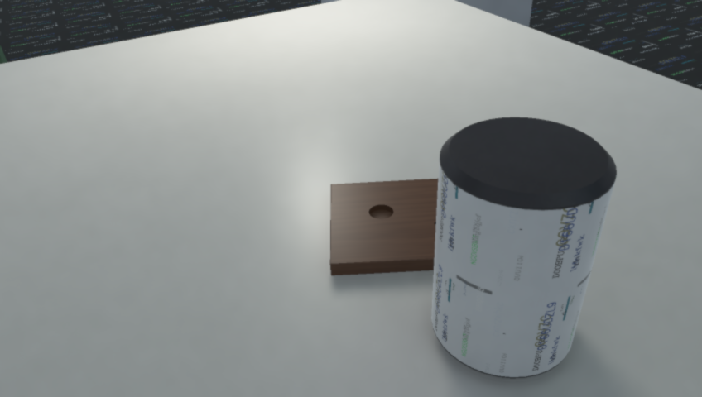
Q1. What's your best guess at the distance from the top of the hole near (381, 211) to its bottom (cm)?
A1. 0.4cm

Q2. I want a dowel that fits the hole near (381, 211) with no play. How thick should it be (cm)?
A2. 1.7cm

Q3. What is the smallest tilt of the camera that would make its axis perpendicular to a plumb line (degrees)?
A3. 34 degrees

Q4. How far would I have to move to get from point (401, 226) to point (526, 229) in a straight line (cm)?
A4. 15.1cm

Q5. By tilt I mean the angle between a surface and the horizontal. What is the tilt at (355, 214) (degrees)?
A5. 0 degrees

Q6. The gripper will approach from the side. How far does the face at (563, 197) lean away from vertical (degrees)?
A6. 45 degrees

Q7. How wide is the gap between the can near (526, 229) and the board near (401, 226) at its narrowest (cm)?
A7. 1.1cm

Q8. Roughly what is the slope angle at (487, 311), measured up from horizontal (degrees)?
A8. 90 degrees

